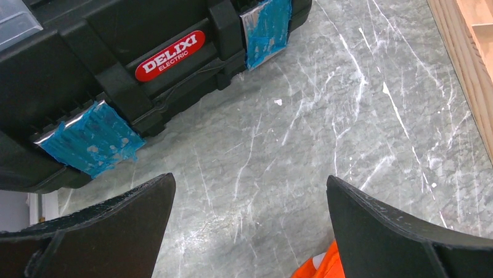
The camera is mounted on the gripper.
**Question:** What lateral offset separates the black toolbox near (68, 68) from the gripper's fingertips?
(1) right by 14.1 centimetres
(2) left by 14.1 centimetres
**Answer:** 2

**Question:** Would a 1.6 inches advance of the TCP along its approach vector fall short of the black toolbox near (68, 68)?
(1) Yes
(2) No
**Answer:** 1

